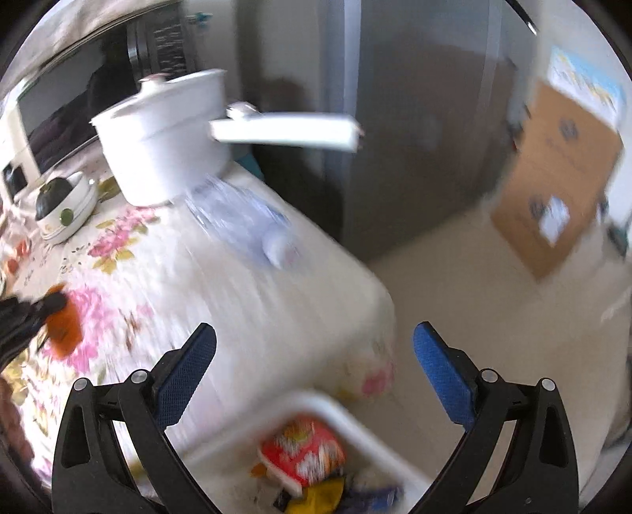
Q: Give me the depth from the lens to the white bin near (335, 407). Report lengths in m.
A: It's roughly 0.191 m from the lens.
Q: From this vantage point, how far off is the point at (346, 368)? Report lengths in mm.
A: 254 mm, roughly.
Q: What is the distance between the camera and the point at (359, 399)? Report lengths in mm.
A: 309 mm or so.
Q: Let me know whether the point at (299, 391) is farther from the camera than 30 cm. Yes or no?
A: No
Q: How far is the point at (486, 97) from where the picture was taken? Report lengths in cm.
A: It's about 38.8 cm away.
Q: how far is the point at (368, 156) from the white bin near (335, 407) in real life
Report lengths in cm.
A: 34.4 cm
